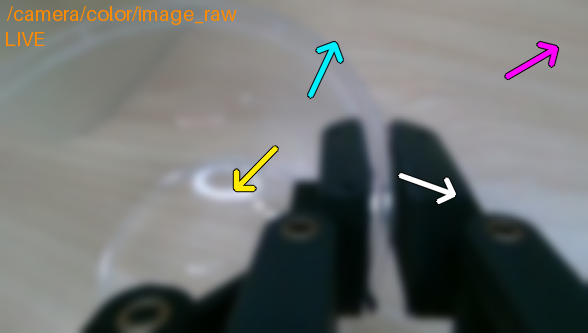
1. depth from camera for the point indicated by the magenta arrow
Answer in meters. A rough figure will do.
0.18 m
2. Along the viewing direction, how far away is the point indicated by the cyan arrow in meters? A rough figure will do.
0.20 m
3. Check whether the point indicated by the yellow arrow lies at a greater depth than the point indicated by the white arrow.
yes
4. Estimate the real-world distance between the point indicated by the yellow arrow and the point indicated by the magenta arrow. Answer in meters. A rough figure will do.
0.15 m
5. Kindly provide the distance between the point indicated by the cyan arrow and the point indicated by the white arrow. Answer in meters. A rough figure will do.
0.14 m
